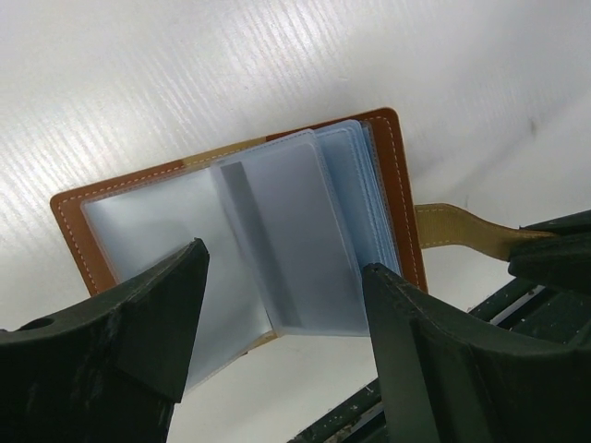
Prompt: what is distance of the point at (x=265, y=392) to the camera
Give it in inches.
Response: 8.0 inches.

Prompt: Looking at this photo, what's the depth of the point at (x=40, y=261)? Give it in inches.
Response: 6.2 inches.

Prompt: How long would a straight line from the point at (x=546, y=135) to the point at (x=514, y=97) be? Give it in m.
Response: 0.035 metres.

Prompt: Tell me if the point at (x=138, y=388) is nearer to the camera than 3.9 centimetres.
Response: No.

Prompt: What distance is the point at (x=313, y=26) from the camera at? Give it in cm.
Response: 17.1 centimetres.

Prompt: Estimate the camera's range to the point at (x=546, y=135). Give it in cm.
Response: 22.2 centimetres.

